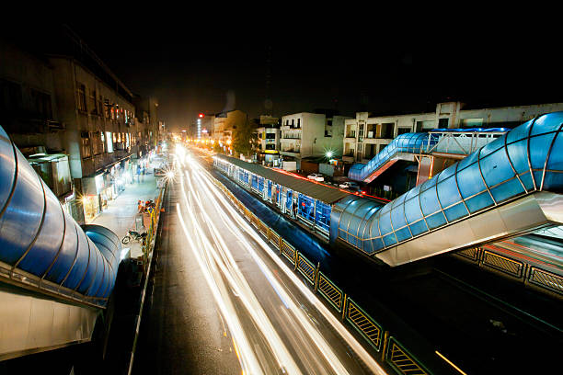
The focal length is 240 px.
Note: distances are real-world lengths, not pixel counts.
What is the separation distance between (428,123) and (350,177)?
36.0ft

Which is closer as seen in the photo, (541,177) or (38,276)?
(38,276)

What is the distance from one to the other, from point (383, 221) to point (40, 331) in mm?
11256

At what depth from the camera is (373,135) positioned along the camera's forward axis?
3697cm

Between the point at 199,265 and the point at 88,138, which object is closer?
the point at 199,265

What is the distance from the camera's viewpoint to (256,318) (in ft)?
29.4

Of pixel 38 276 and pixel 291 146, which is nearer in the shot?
pixel 38 276

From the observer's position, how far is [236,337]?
319 inches

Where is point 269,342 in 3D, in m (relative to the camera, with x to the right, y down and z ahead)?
(-0.41, 5.06, 7.92)

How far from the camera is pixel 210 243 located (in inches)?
605

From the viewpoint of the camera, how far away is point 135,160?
124ft

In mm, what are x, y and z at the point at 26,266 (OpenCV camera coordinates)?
(-3555, 1095, 3379)

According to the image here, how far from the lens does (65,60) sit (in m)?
14.7

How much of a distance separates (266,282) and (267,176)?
49.9 feet

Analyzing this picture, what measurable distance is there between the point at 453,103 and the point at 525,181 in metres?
24.4

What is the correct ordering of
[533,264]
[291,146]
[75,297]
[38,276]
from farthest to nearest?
[291,146] → [533,264] → [75,297] → [38,276]

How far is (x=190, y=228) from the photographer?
17.8 metres

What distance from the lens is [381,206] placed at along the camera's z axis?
1272cm

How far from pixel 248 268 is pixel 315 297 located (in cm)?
385

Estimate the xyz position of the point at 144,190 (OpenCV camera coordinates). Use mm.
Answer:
(-17100, 403, 30375)

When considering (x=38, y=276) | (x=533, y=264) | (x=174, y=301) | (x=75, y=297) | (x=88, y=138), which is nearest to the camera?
(x=38, y=276)

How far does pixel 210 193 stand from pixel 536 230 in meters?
27.3

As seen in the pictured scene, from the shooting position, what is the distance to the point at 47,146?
13.5 metres
